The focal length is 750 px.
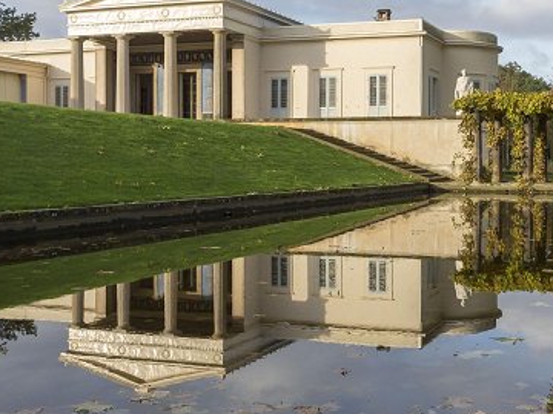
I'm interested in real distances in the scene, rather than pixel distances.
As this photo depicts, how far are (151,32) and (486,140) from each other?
18.2 m

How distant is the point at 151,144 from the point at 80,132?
2.29m

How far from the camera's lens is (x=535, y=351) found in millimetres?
6117

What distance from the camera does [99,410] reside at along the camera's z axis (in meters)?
5.04

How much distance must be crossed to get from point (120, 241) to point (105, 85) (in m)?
31.3

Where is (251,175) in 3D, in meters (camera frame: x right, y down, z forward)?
(-0.70, -0.92, 22.02)

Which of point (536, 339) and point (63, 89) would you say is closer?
point (536, 339)

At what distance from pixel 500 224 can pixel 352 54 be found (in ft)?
80.0

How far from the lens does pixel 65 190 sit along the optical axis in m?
15.2

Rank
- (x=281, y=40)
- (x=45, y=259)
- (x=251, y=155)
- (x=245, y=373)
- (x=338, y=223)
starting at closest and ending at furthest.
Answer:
(x=245, y=373)
(x=45, y=259)
(x=338, y=223)
(x=251, y=155)
(x=281, y=40)

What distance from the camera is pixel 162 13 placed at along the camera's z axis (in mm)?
39251

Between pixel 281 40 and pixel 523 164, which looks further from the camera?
pixel 281 40

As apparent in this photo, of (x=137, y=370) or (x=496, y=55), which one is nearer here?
(x=137, y=370)

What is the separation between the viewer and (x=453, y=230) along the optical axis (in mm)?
15528

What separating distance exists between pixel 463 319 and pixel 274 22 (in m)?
36.9

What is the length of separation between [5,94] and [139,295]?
127 ft

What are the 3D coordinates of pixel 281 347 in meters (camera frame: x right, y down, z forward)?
(0.06, 1.18, 6.55)

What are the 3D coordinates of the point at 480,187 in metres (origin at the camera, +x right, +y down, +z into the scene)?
(7.98, -0.72, 28.97)

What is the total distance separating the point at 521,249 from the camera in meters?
12.5

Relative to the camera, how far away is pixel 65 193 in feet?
49.0

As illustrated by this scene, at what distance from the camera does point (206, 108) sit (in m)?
42.0

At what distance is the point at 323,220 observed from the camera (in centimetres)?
1761

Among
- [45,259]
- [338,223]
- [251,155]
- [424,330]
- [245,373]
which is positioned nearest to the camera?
[245,373]
